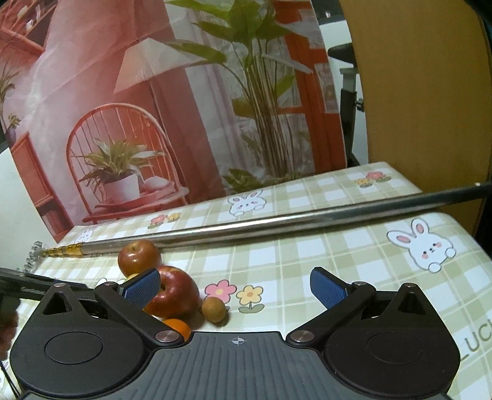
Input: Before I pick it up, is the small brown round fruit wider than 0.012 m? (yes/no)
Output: yes
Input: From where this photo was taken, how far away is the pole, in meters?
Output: 0.320
